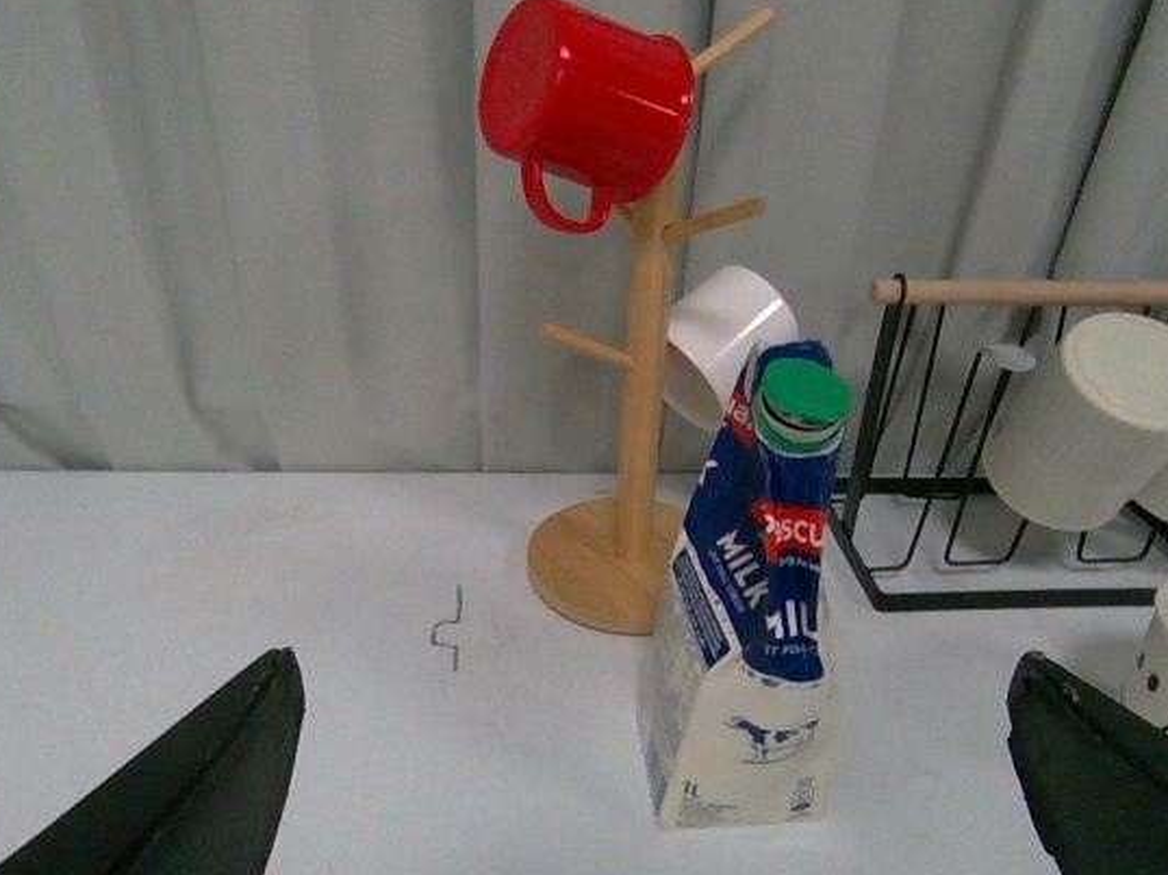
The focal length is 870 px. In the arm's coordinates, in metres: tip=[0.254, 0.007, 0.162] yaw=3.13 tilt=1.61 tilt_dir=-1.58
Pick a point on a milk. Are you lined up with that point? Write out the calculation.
Milk: at (745, 617)
Spot straight below the gripper: below the image
Offset right in the image ≈ 0.063 m
Offset up in the image ≈ 0.174 m
Image right, in the arm's axes = (cos(yaw), sin(yaw)) = (cos(3.13), sin(3.13)) = (-1.000, 0.012)
Image up, in the arm's axes = (-sin(yaw), cos(yaw)) = (-0.012, -1.000)
Move = offset right * image right + offset up * image up = 0.063 * (-1.000, 0.012) + 0.174 * (-0.012, -1.000) = (-0.065, -0.173) m
New position = tip + move = (0.254, 0.007) + (-0.065, -0.173) = (0.189, -0.166) m
Length of the move = sqrt((-0.065)^2 + (-0.173)^2) = 0.185 m
Lined up (within 0.02 m)? 0.185 >= 0.02, so no
